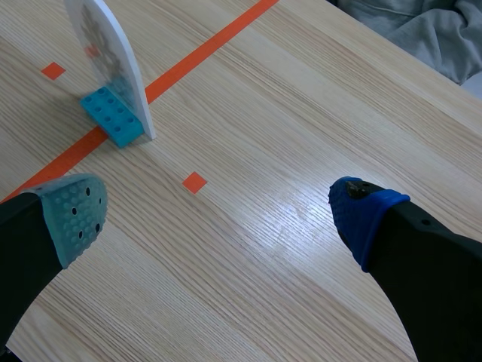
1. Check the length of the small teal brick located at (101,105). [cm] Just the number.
6.7
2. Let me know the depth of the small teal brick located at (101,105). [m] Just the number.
0.311
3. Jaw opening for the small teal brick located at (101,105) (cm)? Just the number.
3.3
